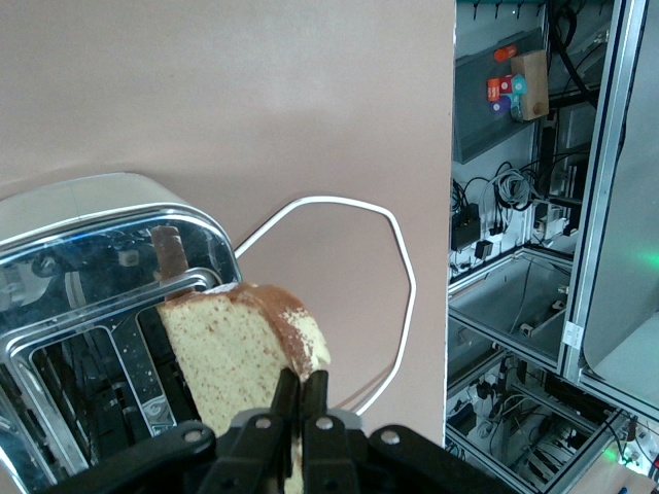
the speckled brown bread slice at 239,351 / point 9,231 distance: 14.1 cm
distance from camera to the speckled brown bread slice at 239,351: 18.3 cm
Euclidean point 201,58–point 89,355: 28.0 cm
point 9,231 camera depth: 20.8 cm
point 181,336 observed depth: 22.0 cm
estimated depth of point 201,58: 37.2 cm
point 89,355 range from camera: 23.3 cm
point 91,132 camera depth: 33.9 cm
